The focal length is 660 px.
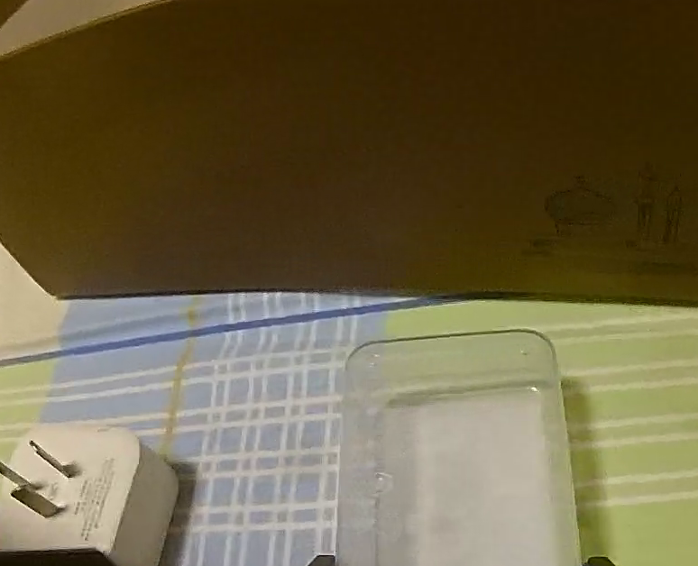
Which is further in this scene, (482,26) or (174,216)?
(174,216)

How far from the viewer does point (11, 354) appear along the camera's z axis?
0.277 m

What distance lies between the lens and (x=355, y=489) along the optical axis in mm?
143

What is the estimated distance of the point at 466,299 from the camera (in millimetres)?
218

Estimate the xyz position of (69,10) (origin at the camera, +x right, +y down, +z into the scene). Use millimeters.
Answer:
(-134, -132, 282)

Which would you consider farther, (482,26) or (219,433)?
(219,433)

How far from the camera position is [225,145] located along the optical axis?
0.186 m

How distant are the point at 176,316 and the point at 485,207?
0.428 feet

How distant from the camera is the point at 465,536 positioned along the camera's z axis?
0.130 m

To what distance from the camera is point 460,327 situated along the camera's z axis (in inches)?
8.34

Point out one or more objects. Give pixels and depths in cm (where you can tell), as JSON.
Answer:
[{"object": "large brown cardboard box", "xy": [419, 129], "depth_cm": 16.5}, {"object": "clear plastic box", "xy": [458, 507]}, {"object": "charger", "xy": [102, 507], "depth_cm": 17.8}]

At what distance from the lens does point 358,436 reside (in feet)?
0.494

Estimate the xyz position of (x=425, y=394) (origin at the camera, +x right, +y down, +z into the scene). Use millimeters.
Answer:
(17, 25, 152)

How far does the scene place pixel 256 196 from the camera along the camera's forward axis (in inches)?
7.93

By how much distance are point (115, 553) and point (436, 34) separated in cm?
15.5

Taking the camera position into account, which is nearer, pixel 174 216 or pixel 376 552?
pixel 376 552

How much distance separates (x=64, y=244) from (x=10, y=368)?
0.069 m
